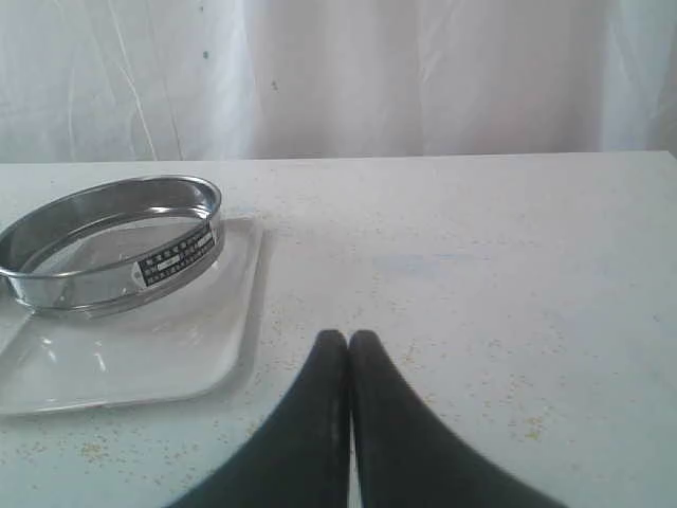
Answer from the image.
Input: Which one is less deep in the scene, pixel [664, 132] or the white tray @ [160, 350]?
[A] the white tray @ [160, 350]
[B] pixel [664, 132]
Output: A
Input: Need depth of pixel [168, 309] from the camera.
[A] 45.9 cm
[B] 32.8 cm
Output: A
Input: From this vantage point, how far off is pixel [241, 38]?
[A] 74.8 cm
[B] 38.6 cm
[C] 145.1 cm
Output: A
